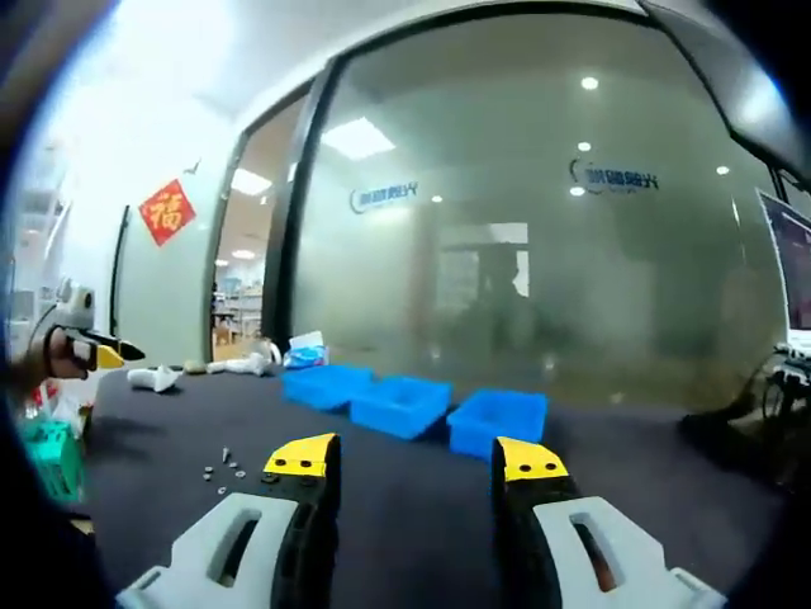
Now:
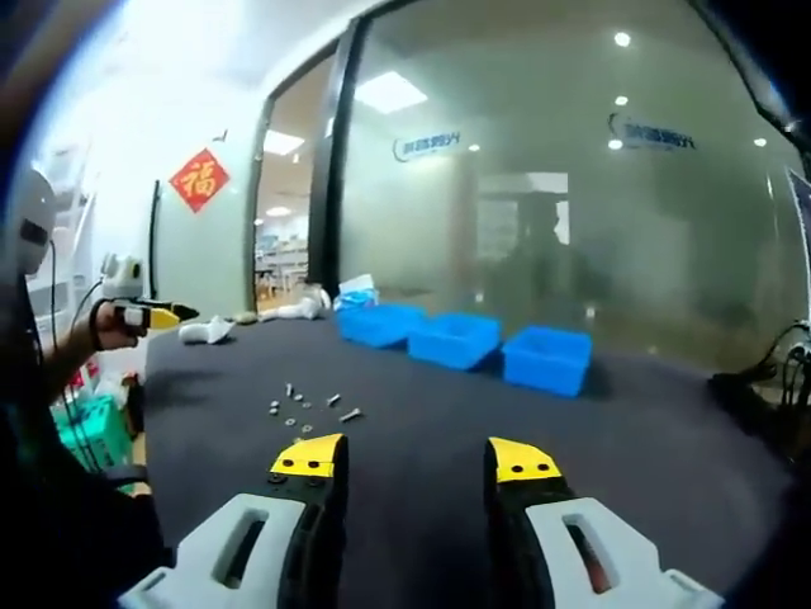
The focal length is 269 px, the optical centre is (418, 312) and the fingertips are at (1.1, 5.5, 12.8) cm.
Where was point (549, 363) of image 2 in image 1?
[499, 428]
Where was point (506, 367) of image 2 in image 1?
[452, 437]
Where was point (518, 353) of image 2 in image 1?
[466, 421]
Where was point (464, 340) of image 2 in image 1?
[409, 408]
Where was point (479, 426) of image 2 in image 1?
[430, 492]
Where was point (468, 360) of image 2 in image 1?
[412, 429]
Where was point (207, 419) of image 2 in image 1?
[146, 475]
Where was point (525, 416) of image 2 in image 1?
[474, 483]
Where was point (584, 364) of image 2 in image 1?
[540, 425]
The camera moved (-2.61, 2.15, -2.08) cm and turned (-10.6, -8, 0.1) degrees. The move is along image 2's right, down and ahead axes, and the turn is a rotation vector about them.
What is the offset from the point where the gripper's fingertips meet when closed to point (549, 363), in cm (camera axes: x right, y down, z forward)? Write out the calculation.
Match in image 1: (499, 428)
Lens distortion: too large to triangulate
Estimated depth ≈ 30.9 cm
Right of the camera ≈ 16.5 cm
Down from the camera ≈ 6.4 cm
From the fingertips = (right, down, depth) - fingertips = (16.5, 6.4, 30.9) - (1.1, 5.5, 12.8) = (15.4, 0.9, 18.1) cm
Would closing now pinch that exact spot? no
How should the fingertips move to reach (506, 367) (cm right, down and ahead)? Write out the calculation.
Match in image 1: (452, 437)
Lens distortion: too large to triangulate
Estimated depth ≈ 34.9 cm
Right of the camera ≈ 11.9 cm
Down from the camera ≈ 7.4 cm
From the fingertips = (right, down, depth) - fingertips = (11.9, 7.4, 34.9) - (1.1, 5.5, 12.8) = (10.8, 1.9, 22.1) cm
Would closing now pinch that exact spot? no
